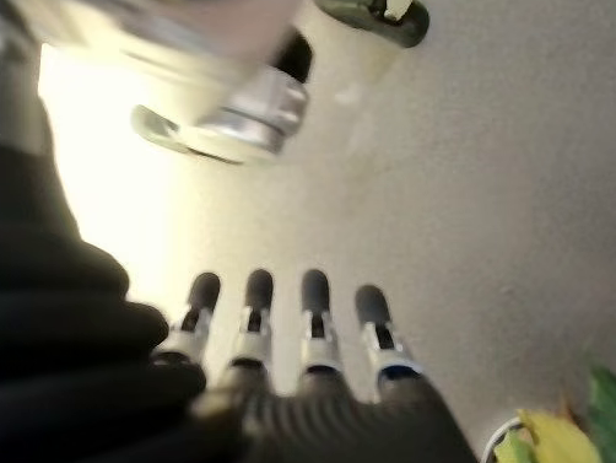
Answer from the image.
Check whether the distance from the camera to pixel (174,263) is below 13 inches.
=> No
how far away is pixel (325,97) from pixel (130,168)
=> The distance of pixel (130,168) from pixel (325,97) is about 14 inches.
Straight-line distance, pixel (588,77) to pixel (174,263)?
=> Measured in 3D, the distance from pixel (588,77) to pixel (174,263) is 29 inches.
